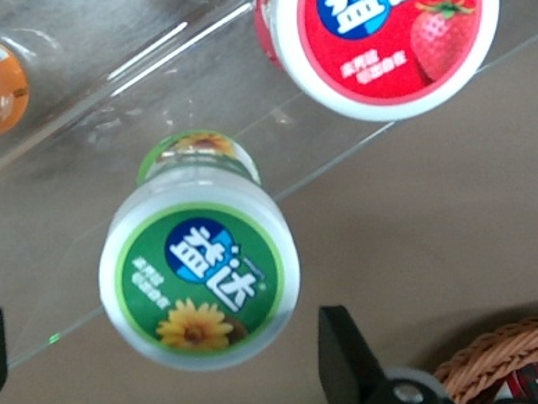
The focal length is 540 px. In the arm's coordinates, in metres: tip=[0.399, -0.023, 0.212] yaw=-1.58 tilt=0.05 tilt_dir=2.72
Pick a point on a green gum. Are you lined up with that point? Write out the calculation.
Green gum: at (197, 274)
Going straight down, the gripper lands at: (166, 312)
Error right in the picture ≈ 0.010 m
Error up in the picture ≈ 0.016 m
Picture right, in the arm's axes = (cos(yaw), sin(yaw)) = (cos(-1.58), sin(-1.58)) = (-0.009, -1.000)
Picture up, in the arm's axes = (-sin(yaw), cos(yaw)) = (1.000, -0.009)
Move = error right * picture right + error up * picture up = 0.010 * (-0.009, -1.000) + 0.016 * (1.000, -0.009) = (0.016, -0.010) m
New position = tip + move = (0.399, -0.023) + (0.016, -0.010) = (0.415, -0.033) m
Length of the move = sqrt(0.016^2 + (-0.010)^2) = 0.019 m
Lined up (within 0.02 m)? 0.019 < 0.02, so yes
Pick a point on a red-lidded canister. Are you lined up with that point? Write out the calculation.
Red-lidded canister: at (384, 6)
Going straight down, the gripper lands at: (166, 312)
Error right in the picture ≈ 0.056 m
Error up in the picture ≈ 0.085 m
Picture right, in the arm's axes = (cos(yaw), sin(yaw)) = (cos(-1.58), sin(-1.58)) = (-0.009, -1.000)
Picture up, in the arm's axes = (-sin(yaw), cos(yaw)) = (1.000, -0.009)
Move = error right * picture right + error up * picture up = 0.056 * (-0.009, -1.000) + 0.085 * (1.000, -0.009) = (0.084, -0.057) m
New position = tip + move = (0.399, -0.023) + (0.084, -0.057) = (0.483, -0.080) m
Length of the move = sqrt(0.084^2 + (-0.057)^2) = 0.102 m
Lined up (within 0.02 m)? 0.102 >= 0.02, so no
